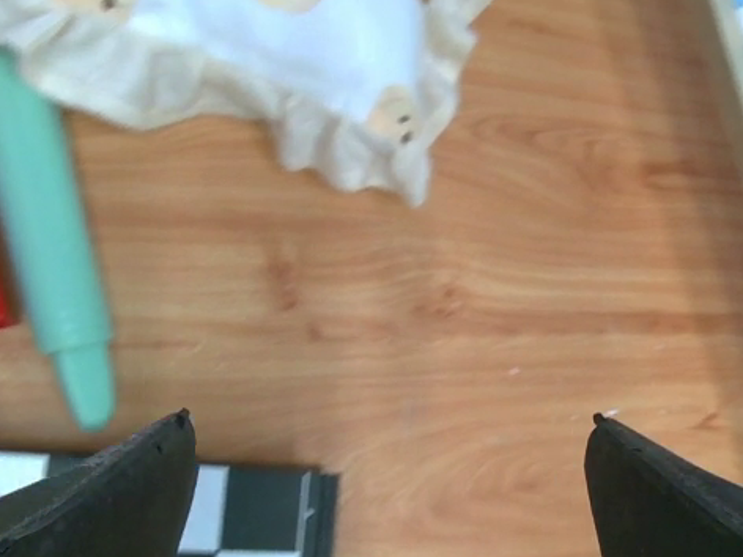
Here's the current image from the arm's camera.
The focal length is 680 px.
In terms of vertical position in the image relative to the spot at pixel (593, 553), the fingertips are further up.
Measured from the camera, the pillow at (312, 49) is 30cm away.
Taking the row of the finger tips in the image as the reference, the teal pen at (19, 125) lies above it.
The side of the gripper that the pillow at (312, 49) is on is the left.
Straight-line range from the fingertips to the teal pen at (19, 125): 23cm.
